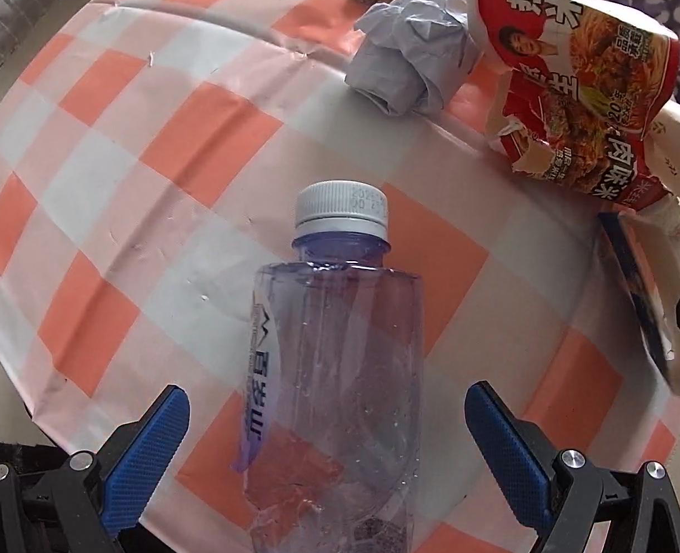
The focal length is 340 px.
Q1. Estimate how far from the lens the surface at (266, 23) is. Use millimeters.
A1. 170

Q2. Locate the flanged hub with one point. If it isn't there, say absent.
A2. absent

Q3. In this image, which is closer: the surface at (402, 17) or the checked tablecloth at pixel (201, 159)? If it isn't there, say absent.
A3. surface at (402, 17)

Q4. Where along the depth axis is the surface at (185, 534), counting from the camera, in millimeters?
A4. 118

